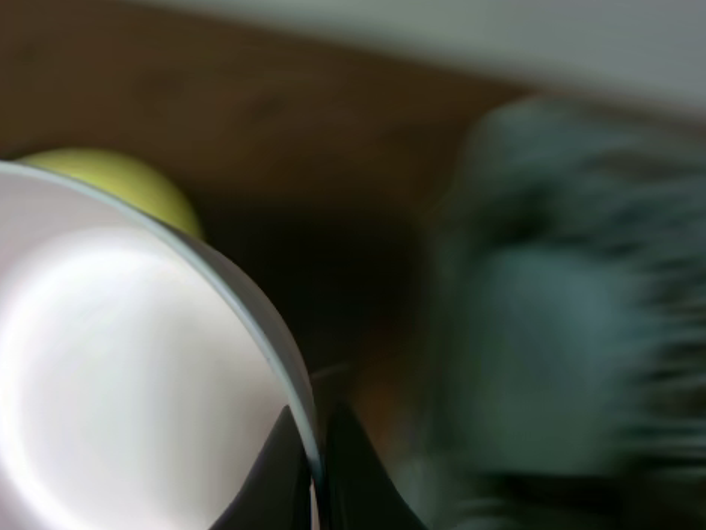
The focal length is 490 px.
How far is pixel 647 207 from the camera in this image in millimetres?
377

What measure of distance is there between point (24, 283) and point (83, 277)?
1.9 centimetres

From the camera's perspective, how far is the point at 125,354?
12.8cm

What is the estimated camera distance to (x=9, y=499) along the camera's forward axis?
0.421 feet

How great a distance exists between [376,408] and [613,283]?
186 mm

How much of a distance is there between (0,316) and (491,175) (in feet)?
1.078

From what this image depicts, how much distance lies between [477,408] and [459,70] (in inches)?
10.72

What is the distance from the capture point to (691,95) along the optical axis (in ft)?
1.385

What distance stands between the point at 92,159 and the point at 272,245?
0.478 feet

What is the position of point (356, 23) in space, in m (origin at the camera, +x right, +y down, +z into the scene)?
(0.002, -0.204, 0.413)

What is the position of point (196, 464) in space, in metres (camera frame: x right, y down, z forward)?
(-0.043, 0.054, 0.129)

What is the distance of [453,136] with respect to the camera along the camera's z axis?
0.388 metres

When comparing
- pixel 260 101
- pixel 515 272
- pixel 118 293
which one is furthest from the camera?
pixel 260 101

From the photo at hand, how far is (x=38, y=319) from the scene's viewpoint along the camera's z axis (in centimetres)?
13.0

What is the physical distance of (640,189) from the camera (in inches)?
15.05

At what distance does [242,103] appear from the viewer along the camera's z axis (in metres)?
0.376

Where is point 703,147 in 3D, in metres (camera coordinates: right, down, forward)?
(0.271, -0.091, 0.404)

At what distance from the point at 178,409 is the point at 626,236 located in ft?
1.123

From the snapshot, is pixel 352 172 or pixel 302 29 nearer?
pixel 352 172

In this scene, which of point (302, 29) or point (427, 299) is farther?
point (302, 29)

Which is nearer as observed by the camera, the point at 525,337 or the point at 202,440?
the point at 202,440

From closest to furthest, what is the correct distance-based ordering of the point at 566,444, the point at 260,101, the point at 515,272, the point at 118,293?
the point at 118,293
the point at 566,444
the point at 515,272
the point at 260,101

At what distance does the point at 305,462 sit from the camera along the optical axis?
7.1cm
